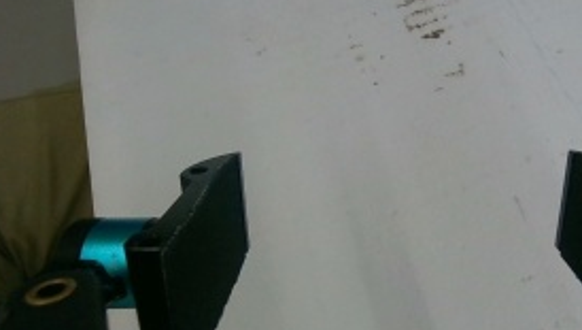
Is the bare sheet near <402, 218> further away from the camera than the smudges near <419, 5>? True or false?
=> false
